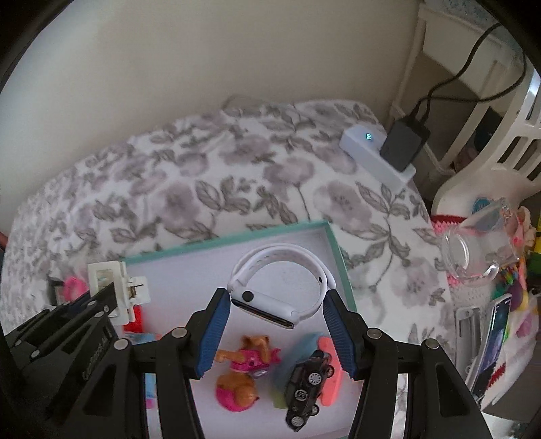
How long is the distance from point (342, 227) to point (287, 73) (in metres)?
0.31

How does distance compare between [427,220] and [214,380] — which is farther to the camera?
[427,220]

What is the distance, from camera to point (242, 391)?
13.3cm

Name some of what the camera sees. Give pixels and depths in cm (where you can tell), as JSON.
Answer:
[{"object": "clear jar", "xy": [473, 243]}, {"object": "white smartwatch", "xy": [280, 287], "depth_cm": 20.5}, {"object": "phone", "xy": [490, 337]}, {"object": "toy dog", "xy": [243, 371], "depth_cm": 15.1}, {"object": "black toy car", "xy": [305, 391], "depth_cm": 12.4}, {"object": "black plug", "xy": [381, 152], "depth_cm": 22.8}]

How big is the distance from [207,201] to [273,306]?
0.19 metres

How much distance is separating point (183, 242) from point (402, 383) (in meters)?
0.30

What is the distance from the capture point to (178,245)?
0.23 m

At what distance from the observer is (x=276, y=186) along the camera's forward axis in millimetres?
253

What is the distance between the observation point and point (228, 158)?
27.5cm

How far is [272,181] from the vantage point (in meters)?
0.26

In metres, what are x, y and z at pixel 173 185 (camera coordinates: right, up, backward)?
(-0.141, 0.074, -0.261)

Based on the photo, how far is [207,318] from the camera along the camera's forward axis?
3.29 inches

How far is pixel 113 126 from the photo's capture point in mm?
306

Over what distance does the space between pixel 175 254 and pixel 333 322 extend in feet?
0.57

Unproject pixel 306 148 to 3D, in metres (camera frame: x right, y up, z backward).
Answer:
(0.046, 0.129, -0.278)

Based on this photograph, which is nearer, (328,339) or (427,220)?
(328,339)

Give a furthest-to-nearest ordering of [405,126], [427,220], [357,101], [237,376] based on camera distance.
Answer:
[357,101] > [427,220] > [405,126] > [237,376]

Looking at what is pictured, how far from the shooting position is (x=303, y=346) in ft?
0.55
